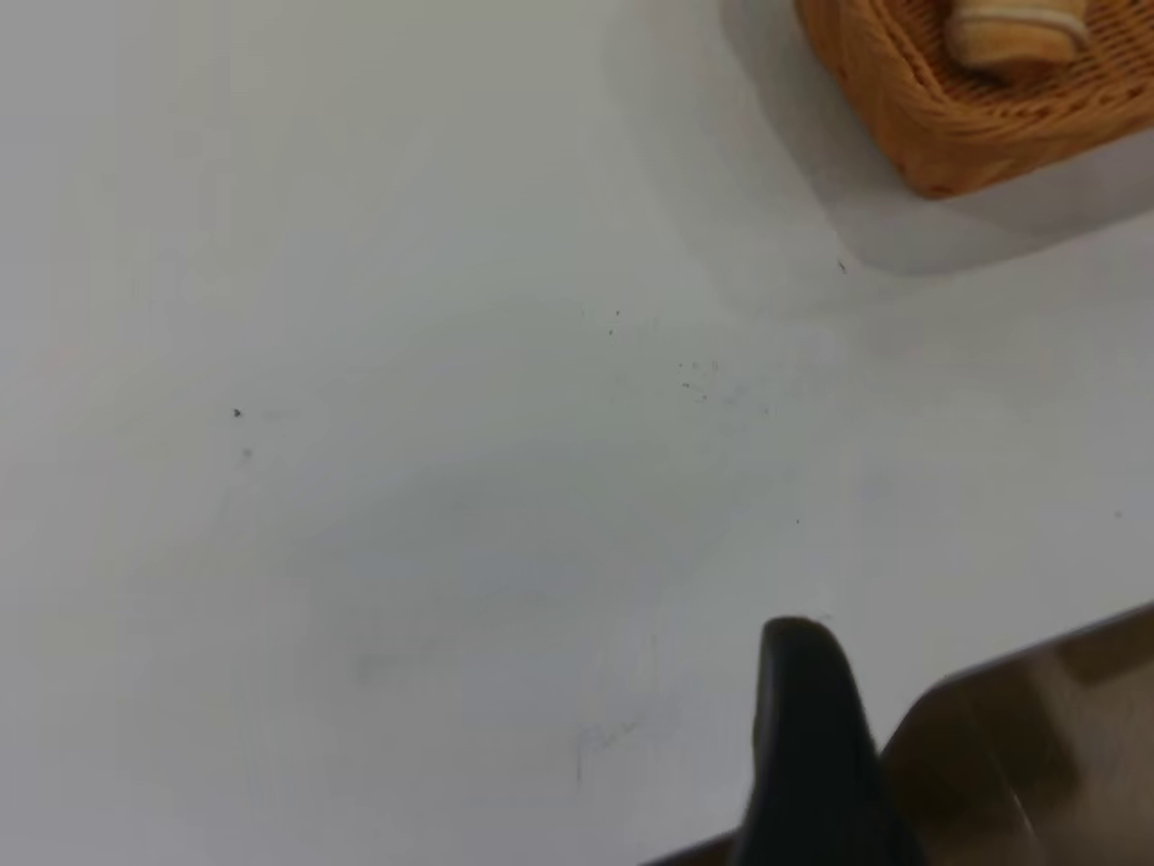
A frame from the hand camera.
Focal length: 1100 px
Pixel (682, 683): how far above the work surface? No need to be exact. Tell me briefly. It's 0 cm up.
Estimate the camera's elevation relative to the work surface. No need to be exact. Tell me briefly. It's 42 cm up.
